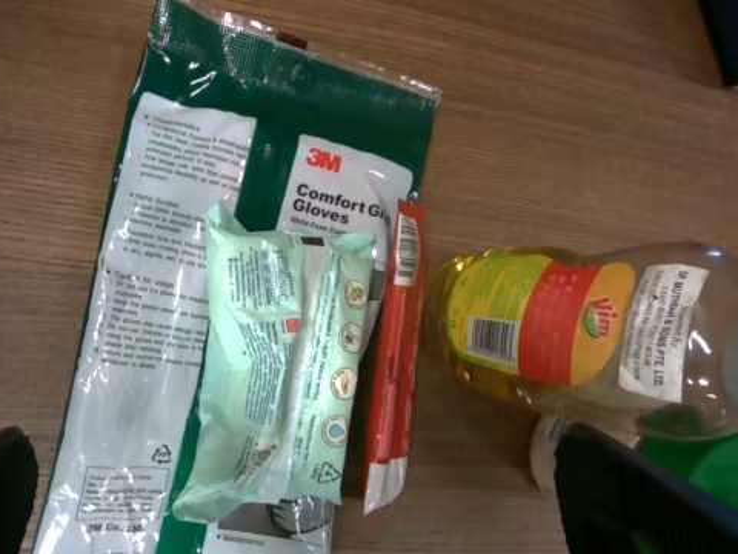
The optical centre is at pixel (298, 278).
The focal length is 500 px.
Express the location of the slim red packet relative to the camera as a 3D vector in metres, with the axes being x right, y down, z forward.
(0.044, 0.054, 0.232)
Give the 3D coordinates of the pale green wipes pack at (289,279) relative to the camera origin, in metres, with the axis convention x right, y down, z forward.
(-0.003, 0.000, 0.194)
